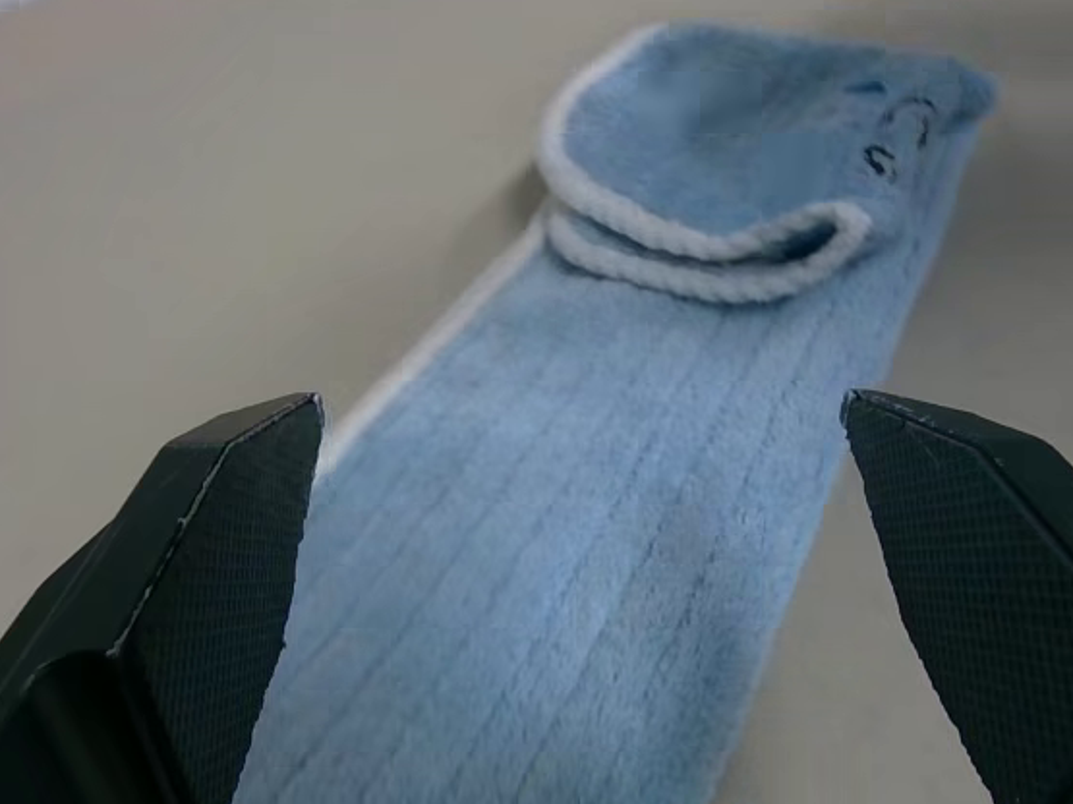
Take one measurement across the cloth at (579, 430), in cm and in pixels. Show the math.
Real size ≈ 10.6 cm
Edge pixels: (410, 361), (814, 526)
Apparent size = √((814 - 410)² + (526 - 361)²) = 436 px
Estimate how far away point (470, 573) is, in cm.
15.3
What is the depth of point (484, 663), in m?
0.140
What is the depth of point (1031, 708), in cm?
6.6
